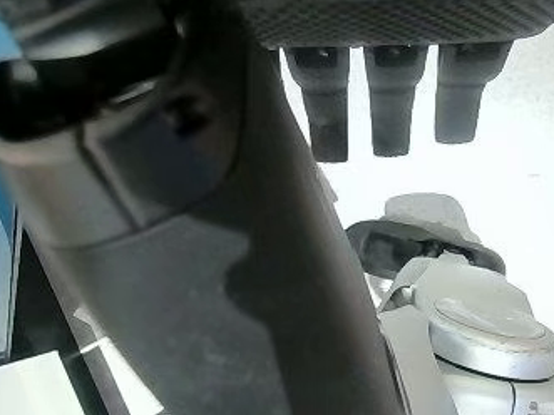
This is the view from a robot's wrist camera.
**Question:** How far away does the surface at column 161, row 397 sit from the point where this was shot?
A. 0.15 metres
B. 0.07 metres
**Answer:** B. 0.07 metres

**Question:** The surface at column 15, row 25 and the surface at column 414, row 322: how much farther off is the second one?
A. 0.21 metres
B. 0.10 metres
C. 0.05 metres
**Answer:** A. 0.21 metres

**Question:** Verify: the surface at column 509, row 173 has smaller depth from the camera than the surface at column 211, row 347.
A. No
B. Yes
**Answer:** A. No

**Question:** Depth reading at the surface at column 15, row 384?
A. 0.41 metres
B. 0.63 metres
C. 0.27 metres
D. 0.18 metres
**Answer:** B. 0.63 metres

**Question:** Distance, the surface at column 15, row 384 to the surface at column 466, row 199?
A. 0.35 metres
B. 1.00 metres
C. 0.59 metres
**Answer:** C. 0.59 metres

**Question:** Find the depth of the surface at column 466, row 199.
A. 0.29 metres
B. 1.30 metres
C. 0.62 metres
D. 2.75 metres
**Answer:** C. 0.62 metres

